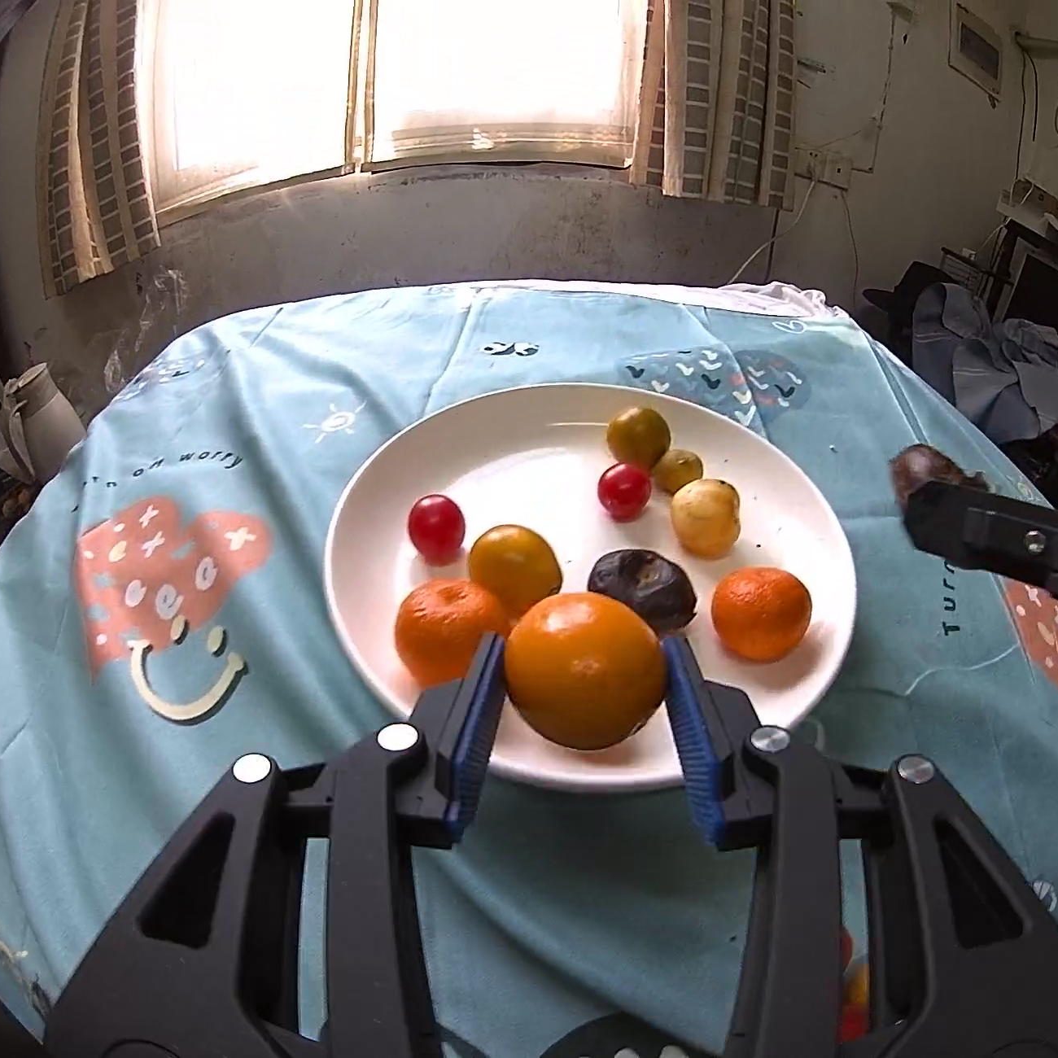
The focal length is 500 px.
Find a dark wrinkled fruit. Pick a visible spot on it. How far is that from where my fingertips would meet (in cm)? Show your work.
Where the fingertips would meet: at (581, 646), depth ≈ 13.1 cm
Dark wrinkled fruit: at (644, 587), depth ≈ 21.0 cm
Ahead = object depth - fingertip depth = 21.0 - 13.1 = 7.9 cm
Right of the fingertips ≈ 2.6 cm
Down from the fingertips ≈ -0.5 cm
Distance = √(ahead² + right² + down²) = √(7.9² + 2.6² + (-0.5)²) = 8.3 cm
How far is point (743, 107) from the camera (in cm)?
65.4
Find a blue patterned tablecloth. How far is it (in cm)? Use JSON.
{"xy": [257, 391], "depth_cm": 32.9}
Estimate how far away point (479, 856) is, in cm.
14.5
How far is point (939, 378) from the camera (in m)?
0.829
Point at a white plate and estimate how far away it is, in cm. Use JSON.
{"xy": [518, 456], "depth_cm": 30.3}
